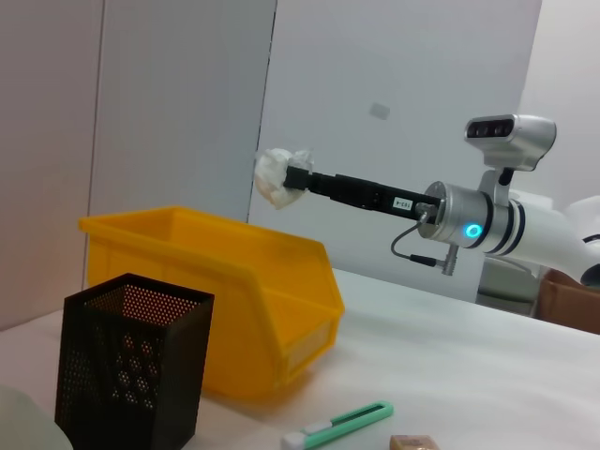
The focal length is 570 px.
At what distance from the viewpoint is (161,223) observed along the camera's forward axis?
2.016 ft

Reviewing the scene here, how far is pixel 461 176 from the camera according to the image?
2.947 ft

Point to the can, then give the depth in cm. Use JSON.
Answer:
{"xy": [235, 282], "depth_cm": 45.4}

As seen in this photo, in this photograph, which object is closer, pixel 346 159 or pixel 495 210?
pixel 495 210

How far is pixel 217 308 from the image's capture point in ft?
1.536

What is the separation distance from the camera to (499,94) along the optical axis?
865 mm

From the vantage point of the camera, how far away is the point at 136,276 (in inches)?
16.60

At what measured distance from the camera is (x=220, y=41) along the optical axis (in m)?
0.804

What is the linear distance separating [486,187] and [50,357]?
17.14 inches

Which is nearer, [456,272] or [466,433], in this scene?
[466,433]

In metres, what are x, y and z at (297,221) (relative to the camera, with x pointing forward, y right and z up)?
(0.985, 0.007, 0.010)

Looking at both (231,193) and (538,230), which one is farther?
(231,193)

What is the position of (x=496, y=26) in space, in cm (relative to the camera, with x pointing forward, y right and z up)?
(85.4, 30.0, 29.8)

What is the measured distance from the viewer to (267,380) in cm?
45.7

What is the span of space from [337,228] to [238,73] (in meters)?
0.299

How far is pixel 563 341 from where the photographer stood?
0.762 m

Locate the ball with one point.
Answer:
(278, 174)

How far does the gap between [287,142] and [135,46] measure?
37.1cm

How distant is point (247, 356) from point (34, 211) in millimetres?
265
